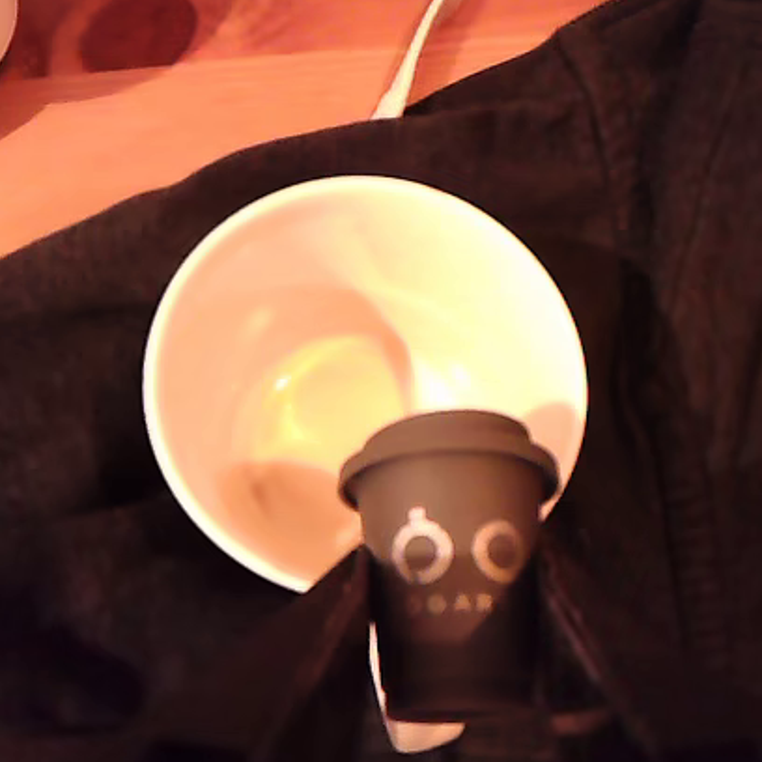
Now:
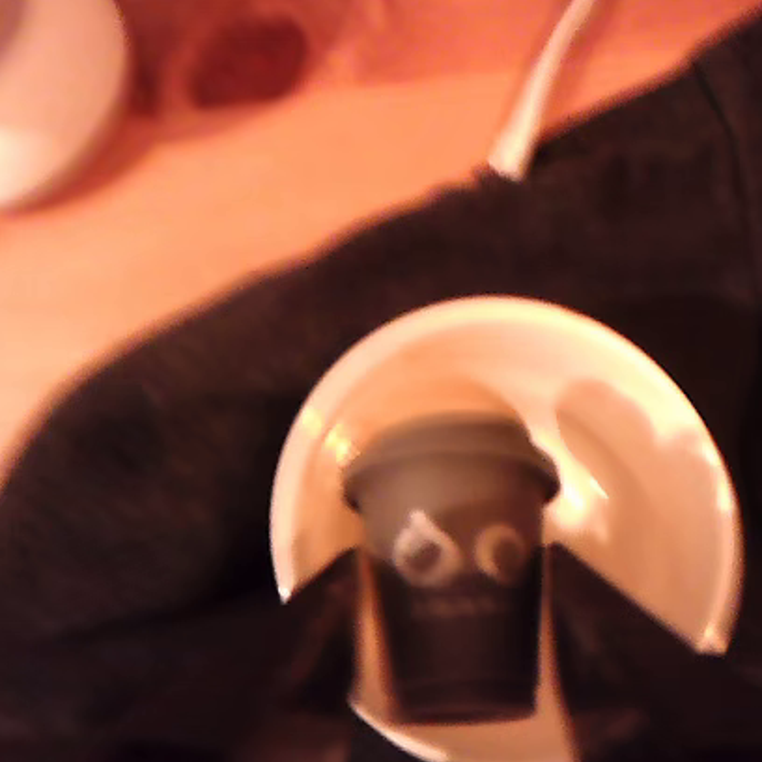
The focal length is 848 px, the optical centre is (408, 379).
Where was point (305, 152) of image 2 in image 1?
[195, 111]
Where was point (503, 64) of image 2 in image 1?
[383, 40]
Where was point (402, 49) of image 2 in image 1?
[289, 24]
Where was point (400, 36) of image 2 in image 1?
[287, 12]
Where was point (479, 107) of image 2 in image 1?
[361, 77]
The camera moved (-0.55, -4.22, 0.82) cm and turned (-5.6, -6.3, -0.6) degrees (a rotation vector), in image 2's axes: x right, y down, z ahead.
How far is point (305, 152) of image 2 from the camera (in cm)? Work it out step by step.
Same point in image 1: (195, 111)
Lens distortion: small
Corrected for the turn = (195, 111) rotated by (5.6, 6.3, 0.6) degrees = (289, 22)
Parallax in y = 22 - 152 = -130 px
Pixels from centre = 22 - 379 = -357 px
Depth = (focal length * move down - pixels from centre * move ahead) / parallax = (848 * (-4.22) - (-357) * 0.82) / (-130) = (-3578.56 - (-292.74)) / (-130) = -3285.82 / (-130) = 25.3 cm
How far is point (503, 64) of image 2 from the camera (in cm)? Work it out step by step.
Same point in image 1: (383, 40)
Lens distortion: small
Corrected for the turn = (383, 40) rotated by (5.6, 6.3, 0.6) degrees = (482, -61)
Parallax in y = -61 - 64 = -125 px
Pixels from centre = -61 - 379 = -440 px
Depth = (focal length * move down - pixels from centre * move ahead) / parallax = (848 * (-4.22) - (-440) * 0.82) / (-125) = (-3578.56 - (-360.8)) / (-125) = -3217.76 / (-125) = 25.7 cm
